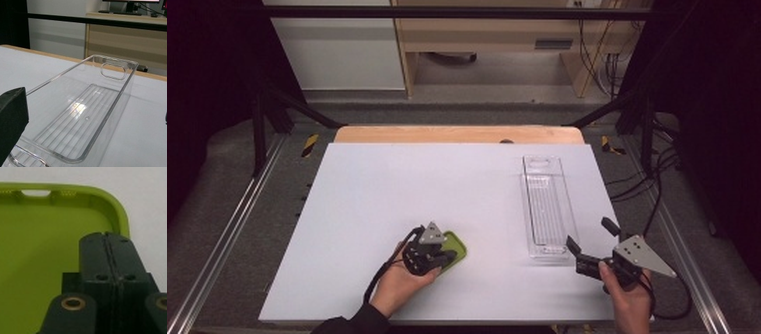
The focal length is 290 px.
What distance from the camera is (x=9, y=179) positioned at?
0.440 feet

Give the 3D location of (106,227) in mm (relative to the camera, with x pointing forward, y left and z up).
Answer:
(129, -10, 10)

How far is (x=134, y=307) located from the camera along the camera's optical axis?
75 millimetres

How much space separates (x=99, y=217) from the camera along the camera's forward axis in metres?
0.130

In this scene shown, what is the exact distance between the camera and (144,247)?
128 mm

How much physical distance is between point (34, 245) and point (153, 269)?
5.1 cm

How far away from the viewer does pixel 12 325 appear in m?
0.107

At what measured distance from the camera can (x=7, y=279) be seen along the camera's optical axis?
11.3 centimetres

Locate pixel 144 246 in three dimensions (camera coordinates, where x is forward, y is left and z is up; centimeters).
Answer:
(12.8, -2.7, 0.2)

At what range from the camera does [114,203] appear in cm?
12.4

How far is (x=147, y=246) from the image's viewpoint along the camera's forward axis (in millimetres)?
129

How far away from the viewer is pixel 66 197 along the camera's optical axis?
0.416 feet

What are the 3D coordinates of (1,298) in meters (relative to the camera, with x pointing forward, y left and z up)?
(0.110, 0.031, -0.018)

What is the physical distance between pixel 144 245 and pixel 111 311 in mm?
61
